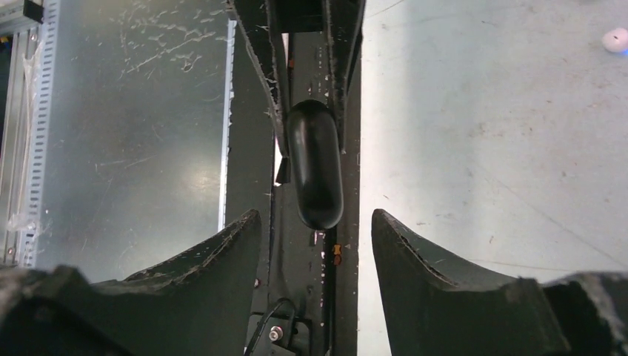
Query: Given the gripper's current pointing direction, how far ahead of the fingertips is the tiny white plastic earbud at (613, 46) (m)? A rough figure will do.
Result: 0.15m in the pointing direction.
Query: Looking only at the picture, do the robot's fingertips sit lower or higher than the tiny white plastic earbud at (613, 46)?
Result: In the picture, the robot's fingertips appear lower than the tiny white plastic earbud at (613, 46).
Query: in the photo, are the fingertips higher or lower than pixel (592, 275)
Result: The fingertips are higher in the photo.
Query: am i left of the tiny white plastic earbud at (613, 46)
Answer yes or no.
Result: yes
